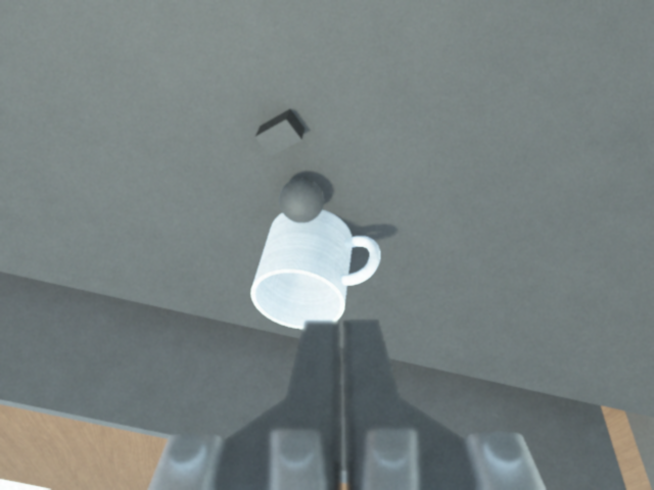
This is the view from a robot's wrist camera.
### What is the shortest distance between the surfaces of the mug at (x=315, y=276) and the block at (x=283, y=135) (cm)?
7.6

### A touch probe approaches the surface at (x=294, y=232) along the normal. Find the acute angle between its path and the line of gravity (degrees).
90

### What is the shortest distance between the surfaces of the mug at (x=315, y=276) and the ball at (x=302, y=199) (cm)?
0.5

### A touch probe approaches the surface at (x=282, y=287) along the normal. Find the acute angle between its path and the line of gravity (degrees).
90

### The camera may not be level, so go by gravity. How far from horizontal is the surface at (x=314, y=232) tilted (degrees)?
90

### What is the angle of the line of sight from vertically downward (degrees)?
46

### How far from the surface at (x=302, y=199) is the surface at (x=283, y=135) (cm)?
6.0

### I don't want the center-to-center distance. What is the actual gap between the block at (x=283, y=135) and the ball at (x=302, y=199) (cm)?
3.2

